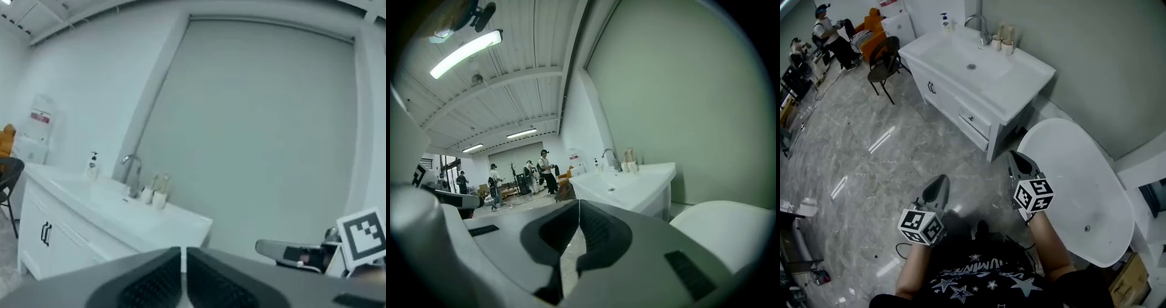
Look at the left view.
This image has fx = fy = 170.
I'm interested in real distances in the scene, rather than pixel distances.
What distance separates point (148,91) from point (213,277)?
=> roughly 1.396 metres
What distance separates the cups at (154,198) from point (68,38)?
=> roughly 2.960 metres
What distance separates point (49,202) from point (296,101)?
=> roughly 1.620 metres
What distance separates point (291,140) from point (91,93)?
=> roughly 1.730 metres
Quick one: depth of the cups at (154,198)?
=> roughly 0.925 metres
